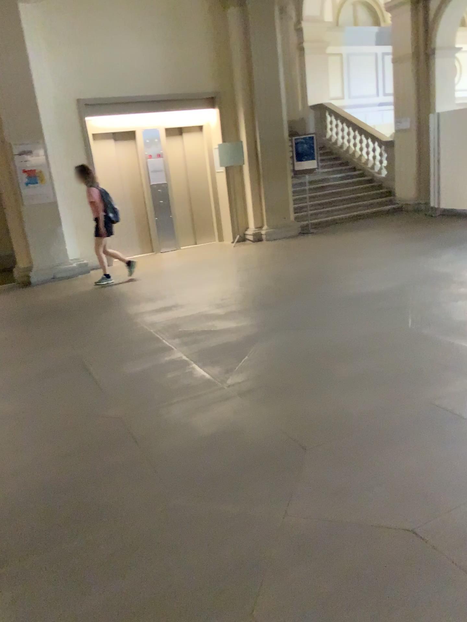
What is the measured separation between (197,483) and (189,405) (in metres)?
0.86

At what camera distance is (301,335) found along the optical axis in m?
4.31

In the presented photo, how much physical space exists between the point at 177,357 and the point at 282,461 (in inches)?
69.3

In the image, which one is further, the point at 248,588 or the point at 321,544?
the point at 321,544

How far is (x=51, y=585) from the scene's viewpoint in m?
1.96

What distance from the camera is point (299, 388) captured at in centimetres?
337

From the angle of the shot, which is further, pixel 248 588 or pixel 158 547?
pixel 158 547

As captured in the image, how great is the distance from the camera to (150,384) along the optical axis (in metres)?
3.71

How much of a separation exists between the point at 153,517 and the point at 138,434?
78cm

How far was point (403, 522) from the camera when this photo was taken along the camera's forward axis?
207cm

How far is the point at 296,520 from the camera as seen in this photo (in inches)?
85.1

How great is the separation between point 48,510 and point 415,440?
1.83 metres

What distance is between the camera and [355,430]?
280 cm

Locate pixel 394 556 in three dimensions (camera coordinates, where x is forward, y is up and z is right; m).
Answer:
(1.91, -0.94, 0.60)

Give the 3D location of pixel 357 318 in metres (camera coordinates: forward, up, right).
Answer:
(4.55, -0.12, 1.10)

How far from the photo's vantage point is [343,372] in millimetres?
3543

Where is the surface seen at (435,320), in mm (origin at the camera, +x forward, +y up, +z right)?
(4336, -139, 1706)

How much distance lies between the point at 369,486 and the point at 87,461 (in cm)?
148

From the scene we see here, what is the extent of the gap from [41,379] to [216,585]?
2.65 m

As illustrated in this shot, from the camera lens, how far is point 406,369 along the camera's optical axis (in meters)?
3.49
